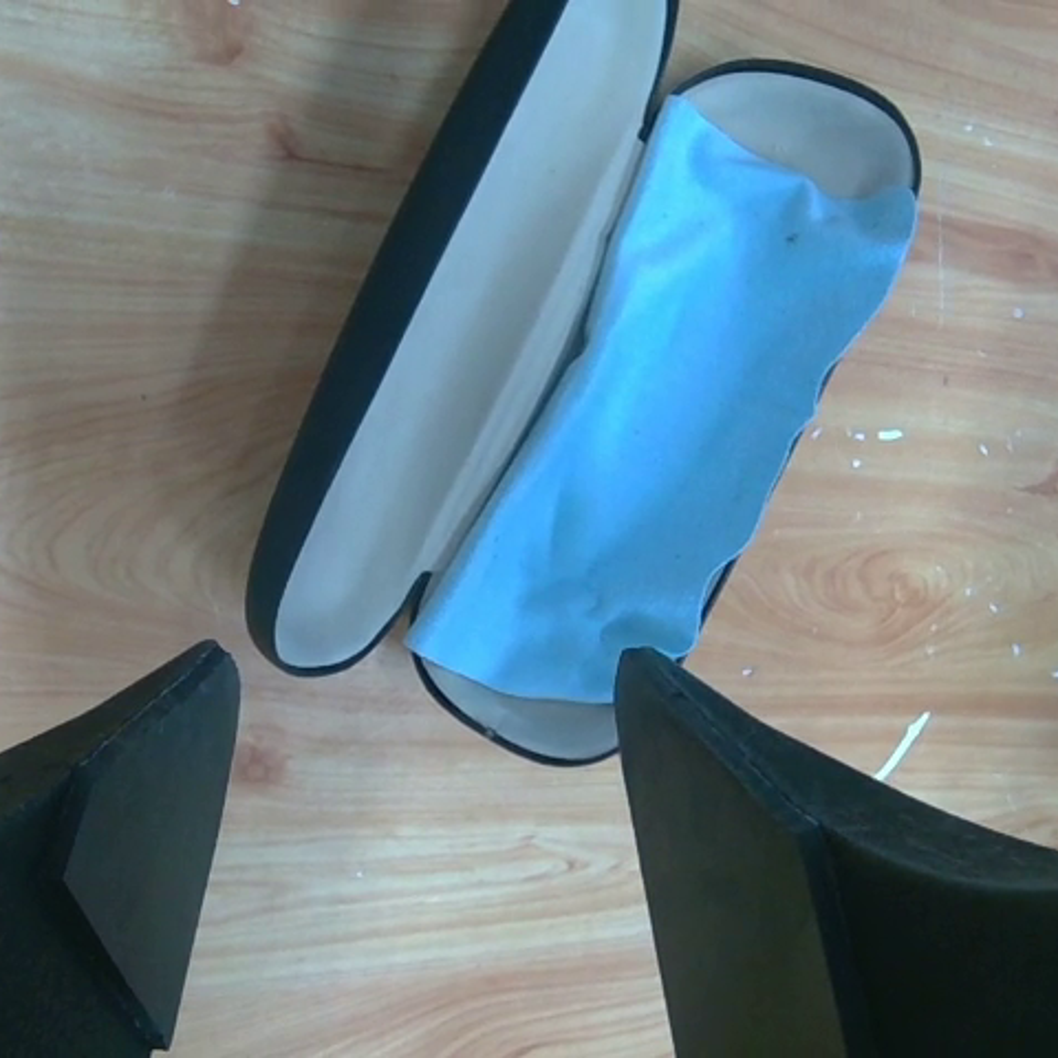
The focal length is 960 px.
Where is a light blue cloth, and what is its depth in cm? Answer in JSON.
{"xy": [748, 265], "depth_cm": 21.0}
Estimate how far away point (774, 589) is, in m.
0.27
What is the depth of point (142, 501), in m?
0.20
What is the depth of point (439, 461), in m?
0.21
